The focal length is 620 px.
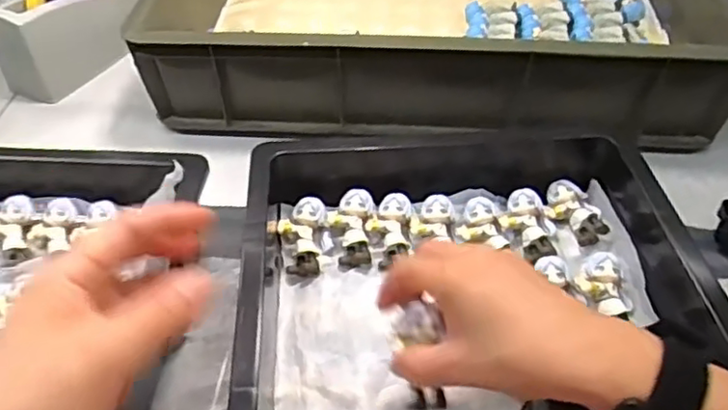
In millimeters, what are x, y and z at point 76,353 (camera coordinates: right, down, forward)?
(-98, 51, 216)

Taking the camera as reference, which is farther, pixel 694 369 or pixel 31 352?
pixel 694 369

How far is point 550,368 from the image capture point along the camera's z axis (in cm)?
30.6

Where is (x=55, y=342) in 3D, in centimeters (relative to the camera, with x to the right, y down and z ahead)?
(-10.5, 4.7, 21.4)

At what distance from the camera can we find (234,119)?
0.646m

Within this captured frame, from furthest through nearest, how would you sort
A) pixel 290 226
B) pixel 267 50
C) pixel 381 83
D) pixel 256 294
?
pixel 381 83 → pixel 267 50 → pixel 290 226 → pixel 256 294

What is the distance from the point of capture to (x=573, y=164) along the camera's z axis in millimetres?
539

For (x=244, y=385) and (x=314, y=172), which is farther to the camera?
(x=314, y=172)

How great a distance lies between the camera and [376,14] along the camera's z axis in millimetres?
778

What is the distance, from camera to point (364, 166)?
0.552m

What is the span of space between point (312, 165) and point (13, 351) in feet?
1.158

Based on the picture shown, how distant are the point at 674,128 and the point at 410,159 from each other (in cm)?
27.5

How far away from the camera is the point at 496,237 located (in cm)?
50.4

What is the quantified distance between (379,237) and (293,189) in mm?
88

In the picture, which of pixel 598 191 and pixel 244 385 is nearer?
pixel 244 385

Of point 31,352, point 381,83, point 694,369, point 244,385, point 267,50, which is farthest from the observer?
point 381,83

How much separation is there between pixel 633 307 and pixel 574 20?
0.401 m

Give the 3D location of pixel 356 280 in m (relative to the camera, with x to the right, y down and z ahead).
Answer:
(-0.006, 0.059, 0.496)

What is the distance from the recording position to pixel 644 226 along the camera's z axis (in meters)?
0.504

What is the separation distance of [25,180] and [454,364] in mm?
407

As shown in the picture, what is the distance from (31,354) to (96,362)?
0.021 m

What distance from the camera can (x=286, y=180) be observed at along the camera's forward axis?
1.767 ft

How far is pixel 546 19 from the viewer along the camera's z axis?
75.0 centimetres
